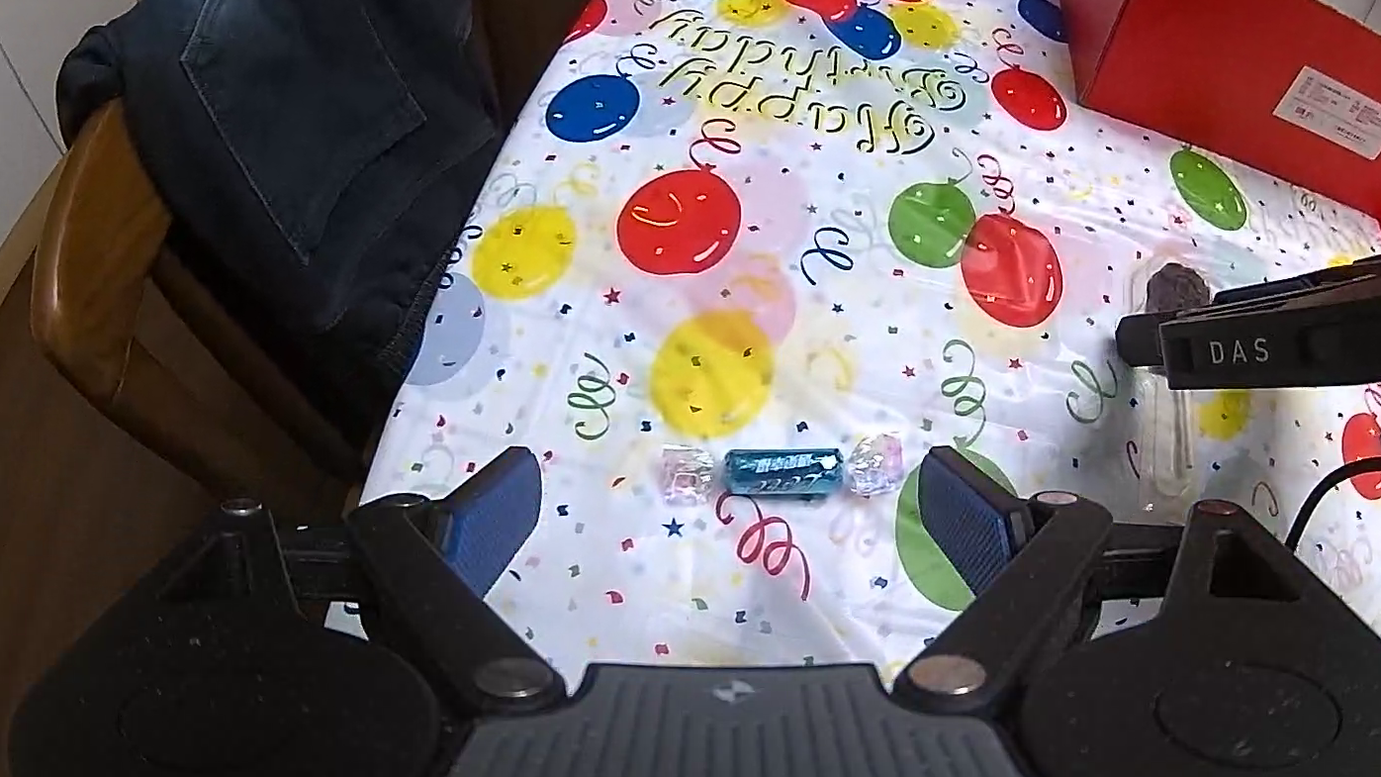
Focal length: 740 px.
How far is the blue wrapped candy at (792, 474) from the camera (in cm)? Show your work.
Real span ≈ 3.6 cm
Opposite edges: (722, 474), (845, 474)
Apparent span = 845 - 722 = 123 px
Distance = focal length × real span / apparent span = 740 × 3.6 / 123 = 21.7 cm
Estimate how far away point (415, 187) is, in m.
0.455
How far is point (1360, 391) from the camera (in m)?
0.243
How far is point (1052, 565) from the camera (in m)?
0.076
